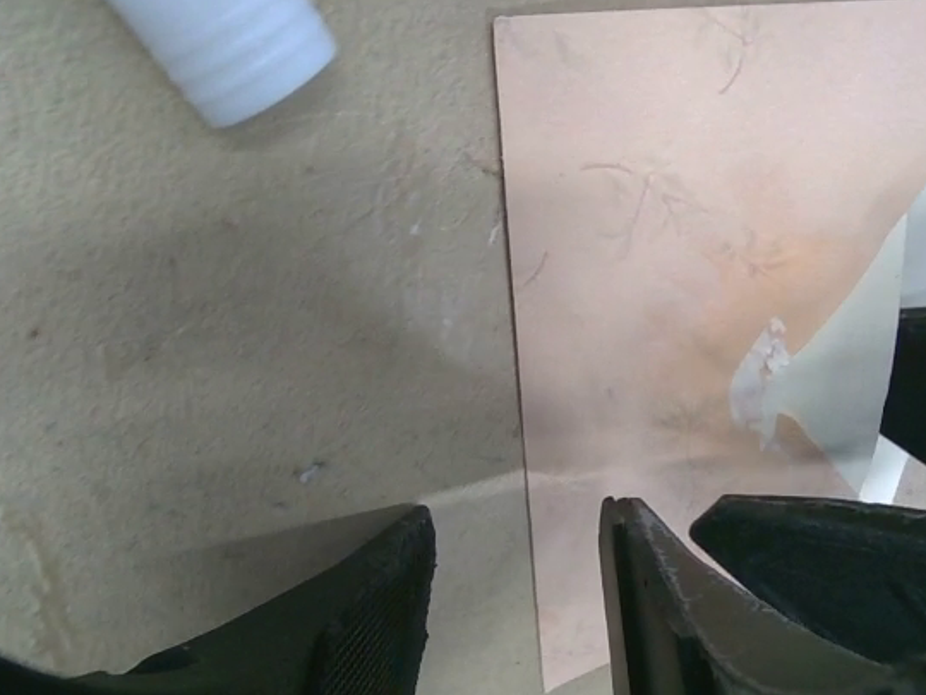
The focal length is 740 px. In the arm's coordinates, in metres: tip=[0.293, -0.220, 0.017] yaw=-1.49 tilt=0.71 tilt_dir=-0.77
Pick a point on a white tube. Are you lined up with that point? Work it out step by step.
White tube: pixel (234, 31)
Where the gripper would land if it went straight down: (496, 484)
Offset right in the picture: about -0.045 m
Offset up in the picture: about 0.085 m
Picture right, in the arm's axes = (cos(yaw), sin(yaw)) = (cos(-1.49), sin(-1.49)) = (0.081, -0.997)
Picture up, in the arm's axes = (-sin(yaw), cos(yaw)) = (0.997, 0.081)
Move = offset right * picture right + offset up * picture up = -0.045 * (0.081, -0.997) + 0.085 * (0.997, 0.081) = (0.081, 0.052) m
New position = tip + move = (0.293, -0.220) + (0.081, 0.052) = (0.374, -0.168) m
Length of the move = sqrt(0.081^2 + 0.052^2) = 0.096 m
Lined up (within 0.02 m)? 0.096 >= 0.02, so no
